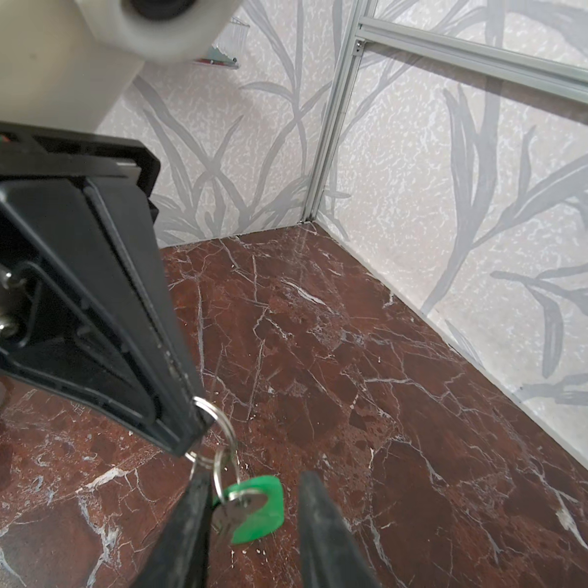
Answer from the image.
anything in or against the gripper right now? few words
A metal ring with a green tag
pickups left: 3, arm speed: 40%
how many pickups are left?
There are 3 pickups left.
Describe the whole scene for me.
A black gripper reaches in from the left over a reddish-brown marble-patterned surface, with metal rings and a green tag near its tip. Behind it are pale walls with a grey leafy pattern. Silver metal framing runs up the corner and across the right-hand wall.
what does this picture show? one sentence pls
A black robot gripper with a small green tag on metal rings at its tip, above a reddish-brown marbled surface in a corner with leaf-patterned walls.
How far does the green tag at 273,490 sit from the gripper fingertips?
9 mm
